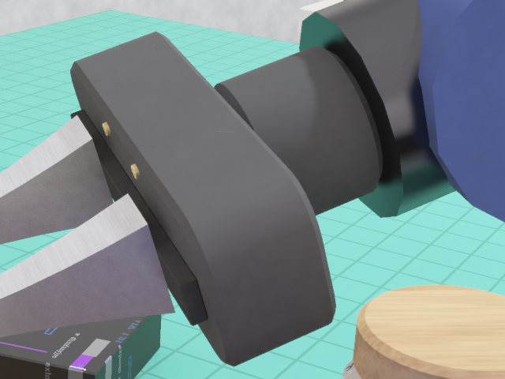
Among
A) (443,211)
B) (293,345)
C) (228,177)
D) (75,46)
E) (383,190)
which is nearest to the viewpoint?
(228,177)

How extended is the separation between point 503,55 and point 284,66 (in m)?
0.076

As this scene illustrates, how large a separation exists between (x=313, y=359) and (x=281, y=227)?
0.922 ft

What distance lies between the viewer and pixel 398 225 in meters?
0.810

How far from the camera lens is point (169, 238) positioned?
37.8cm

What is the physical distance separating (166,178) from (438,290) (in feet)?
0.298

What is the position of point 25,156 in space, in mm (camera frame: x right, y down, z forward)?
(-83, -12, 431)

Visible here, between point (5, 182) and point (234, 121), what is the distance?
9.2 centimetres

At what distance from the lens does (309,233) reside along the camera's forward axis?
35.0 cm

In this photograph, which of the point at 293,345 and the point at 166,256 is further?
the point at 293,345

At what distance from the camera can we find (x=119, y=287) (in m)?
0.377

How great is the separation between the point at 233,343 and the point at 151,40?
14.3 centimetres

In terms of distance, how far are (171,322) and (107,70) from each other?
0.790 ft

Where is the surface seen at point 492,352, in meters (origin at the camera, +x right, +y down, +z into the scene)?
(0.062, 0.042, 0.303)

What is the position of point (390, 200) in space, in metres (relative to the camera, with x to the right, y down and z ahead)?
(0.050, 0.004, 0.423)

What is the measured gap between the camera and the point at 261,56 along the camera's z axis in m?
1.260

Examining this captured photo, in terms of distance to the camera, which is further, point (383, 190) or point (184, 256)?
point (383, 190)

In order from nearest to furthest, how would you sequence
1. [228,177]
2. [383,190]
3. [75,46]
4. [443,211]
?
1. [228,177]
2. [383,190]
3. [443,211]
4. [75,46]

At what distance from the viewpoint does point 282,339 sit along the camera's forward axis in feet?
1.202

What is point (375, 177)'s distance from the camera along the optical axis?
0.414m

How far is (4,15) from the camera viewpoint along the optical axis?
3.069 metres

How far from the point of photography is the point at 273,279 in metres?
0.352

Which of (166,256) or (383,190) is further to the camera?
(383,190)
